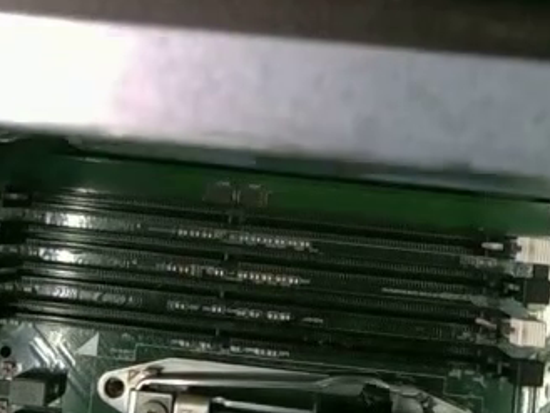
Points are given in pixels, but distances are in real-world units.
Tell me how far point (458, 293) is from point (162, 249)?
0.082 meters

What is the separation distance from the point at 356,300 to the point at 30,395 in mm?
91

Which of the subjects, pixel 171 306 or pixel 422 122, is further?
pixel 171 306

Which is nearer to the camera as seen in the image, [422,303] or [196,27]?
[196,27]

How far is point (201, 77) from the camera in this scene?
37 millimetres

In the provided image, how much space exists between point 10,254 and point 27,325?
2.0cm

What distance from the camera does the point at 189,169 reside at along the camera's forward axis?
189 millimetres

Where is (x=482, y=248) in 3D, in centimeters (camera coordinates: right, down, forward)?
(5.7, 1.1, 18.0)

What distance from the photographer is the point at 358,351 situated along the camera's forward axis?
0.183 m

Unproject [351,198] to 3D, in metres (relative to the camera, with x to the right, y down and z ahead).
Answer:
(0.022, -0.002, 0.185)

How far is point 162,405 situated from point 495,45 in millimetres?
165

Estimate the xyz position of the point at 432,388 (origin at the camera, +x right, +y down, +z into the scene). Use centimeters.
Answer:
(4.3, 5.0, 18.3)

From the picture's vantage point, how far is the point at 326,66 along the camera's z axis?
36mm

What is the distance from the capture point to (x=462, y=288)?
180 millimetres

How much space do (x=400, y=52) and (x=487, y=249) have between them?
0.153 metres

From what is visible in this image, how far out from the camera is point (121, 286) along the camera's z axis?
0.617ft

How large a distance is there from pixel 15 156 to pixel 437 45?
0.579 ft

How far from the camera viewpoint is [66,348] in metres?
0.190

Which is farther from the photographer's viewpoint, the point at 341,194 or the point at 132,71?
the point at 341,194

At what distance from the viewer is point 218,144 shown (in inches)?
1.46

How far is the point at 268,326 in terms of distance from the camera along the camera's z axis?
0.607 feet

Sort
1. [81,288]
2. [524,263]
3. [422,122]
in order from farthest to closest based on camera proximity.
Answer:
1. [81,288]
2. [524,263]
3. [422,122]

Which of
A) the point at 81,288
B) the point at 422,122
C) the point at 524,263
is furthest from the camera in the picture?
the point at 81,288
